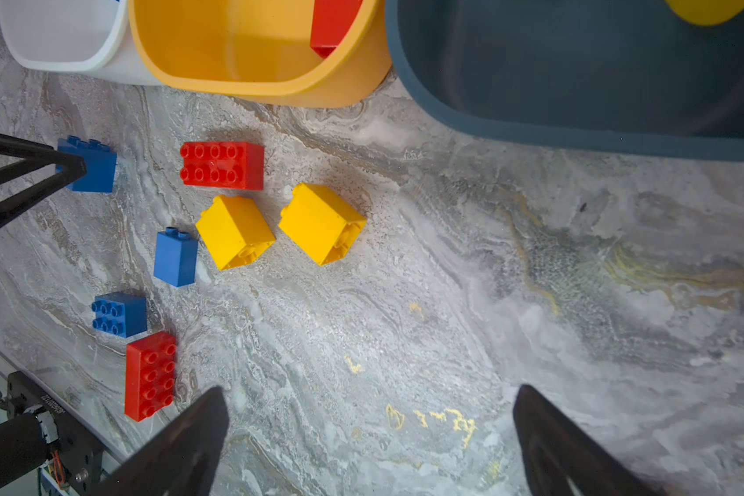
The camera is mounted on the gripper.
1. A hand reaching in from which edge of the photo is more likely to knock the yellow brick located at <235, 232>, left or right?
Left.
2. If only the right half of the picture were blacked out, would the yellow brick located at <235, 232> be mostly blacked out too?
No.
3. Would turning the camera left reduce the error in centring the blue lego located at <176, 250>?
Yes.
